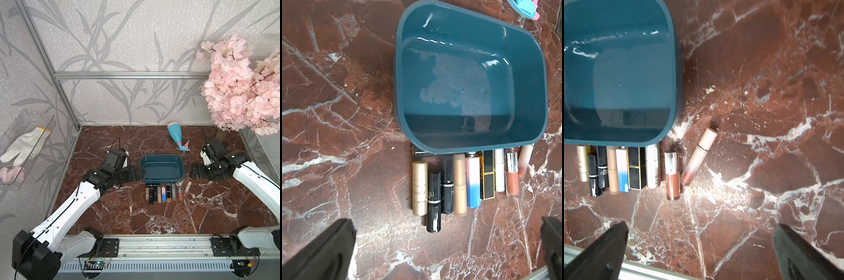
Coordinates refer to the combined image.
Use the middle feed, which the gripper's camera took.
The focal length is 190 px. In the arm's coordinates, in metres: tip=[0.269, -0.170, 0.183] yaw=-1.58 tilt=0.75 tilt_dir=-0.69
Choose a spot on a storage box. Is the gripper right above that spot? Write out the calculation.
Storage box: at (527, 81)
Where the gripper would land: (377, 172)
Offset right in the picture: about 0.250 m
Offset up in the picture: about 0.132 m
Picture right, in the arm's axes = (cos(yaw), sin(yaw)) = (cos(-1.58), sin(-1.58)) = (-0.009, -1.000)
Picture up, in the arm's axes = (-sin(yaw), cos(yaw)) = (1.000, -0.009)
Move = offset right * picture right + offset up * picture up = 0.250 * (-0.009, -1.000) + 0.132 * (1.000, -0.009) = (0.130, -0.251) m
Goal = tip + move = (0.269, -0.170) + (0.130, -0.251) = (0.399, -0.421) m
Length of the move = sqrt(0.130^2 + (-0.251)^2) = 0.283 m
Lined up (within 0.02 m)? 0.283 >= 0.02, so no
